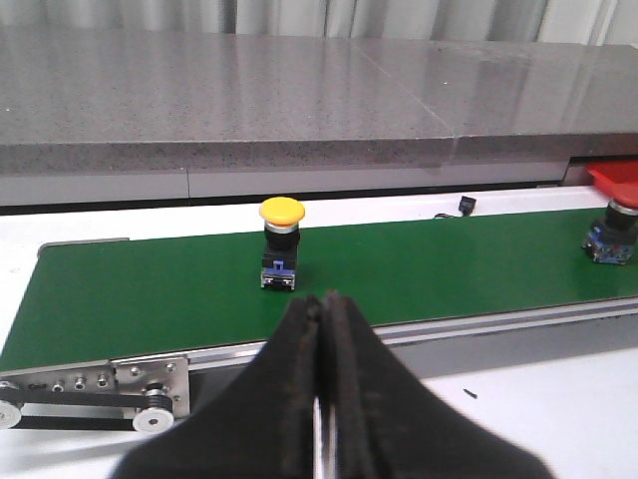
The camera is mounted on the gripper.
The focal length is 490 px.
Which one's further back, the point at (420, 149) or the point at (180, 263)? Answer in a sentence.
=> Looking at the point at (420, 149) and the point at (180, 263), the one further back is the point at (420, 149).
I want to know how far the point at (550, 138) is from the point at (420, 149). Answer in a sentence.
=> The 3D distance between the point at (550, 138) and the point at (420, 149) comes to 204 millimetres.
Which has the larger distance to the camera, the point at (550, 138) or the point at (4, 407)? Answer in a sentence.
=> From the camera's viewpoint, the farther of the point at (550, 138) and the point at (4, 407) is the point at (550, 138).
